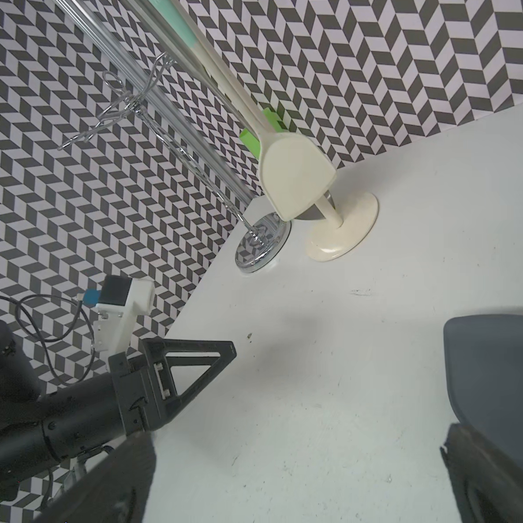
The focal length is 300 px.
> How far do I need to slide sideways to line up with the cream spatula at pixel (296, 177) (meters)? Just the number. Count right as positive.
0.028
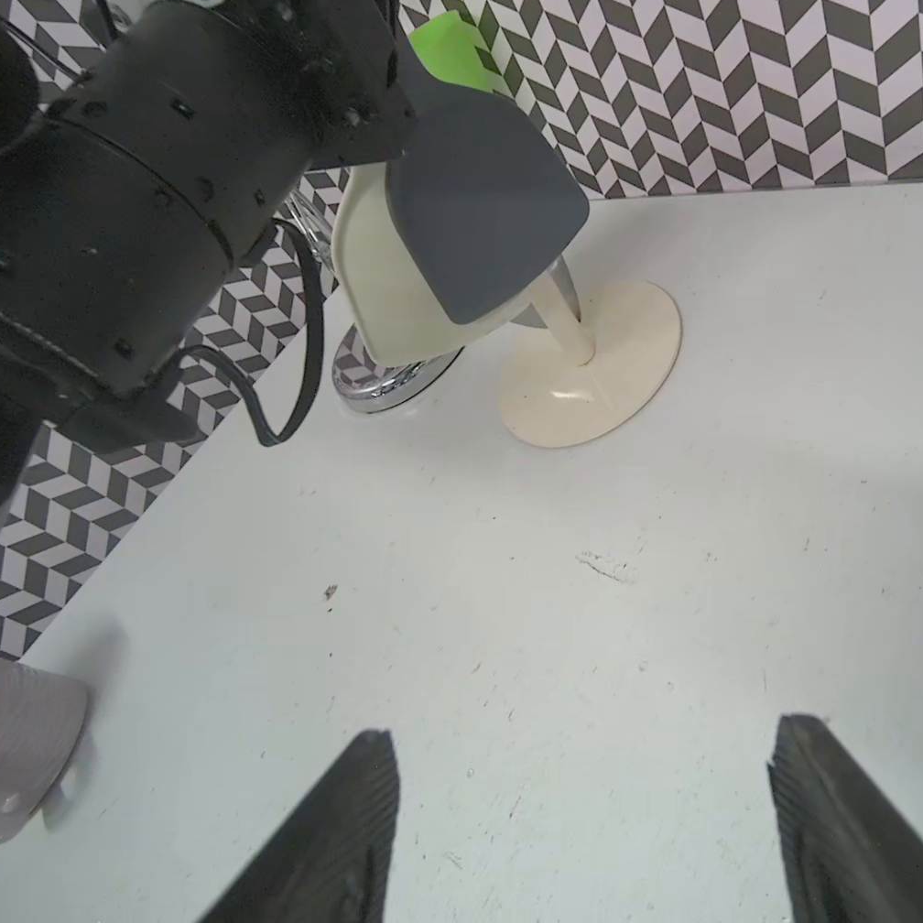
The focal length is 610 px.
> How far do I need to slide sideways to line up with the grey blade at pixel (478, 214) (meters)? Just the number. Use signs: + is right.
-0.032
